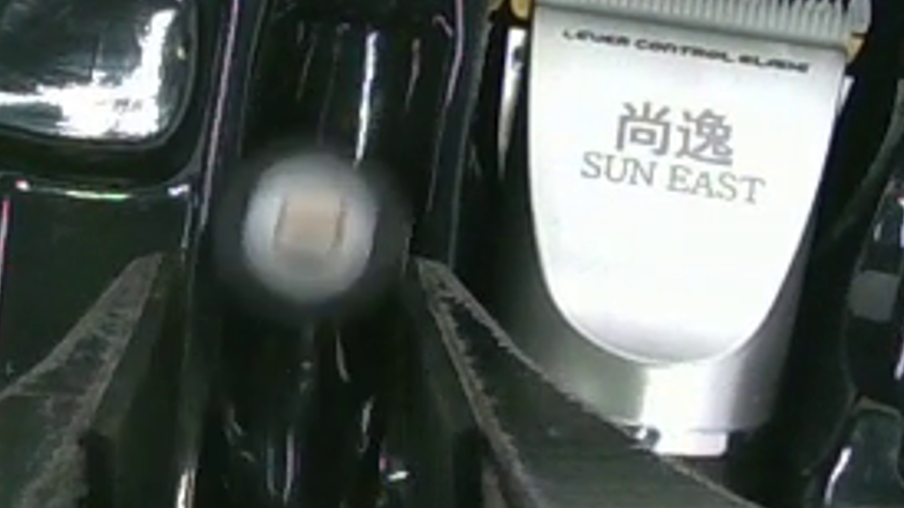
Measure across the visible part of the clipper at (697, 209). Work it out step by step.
Physical size ≈ 3.6 cm
Opposite edges: (509, 186), (810, 223)
Size in pixels = sqrt((810 - 509)^2 + (223 - 186)^2) = 303 px
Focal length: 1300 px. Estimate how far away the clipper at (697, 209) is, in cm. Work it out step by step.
Distance = focal length * physical size / size in pixels = 1300 * 3.6 / 303 = 15.4 cm
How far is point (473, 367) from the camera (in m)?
0.117
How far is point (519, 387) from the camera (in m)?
0.103
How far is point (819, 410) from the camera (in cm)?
15.3
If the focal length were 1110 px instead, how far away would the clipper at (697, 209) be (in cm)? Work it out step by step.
Distance = focal length * physical size / size in pixels = 1110 * 3.6 / 303 = 13.2 cm
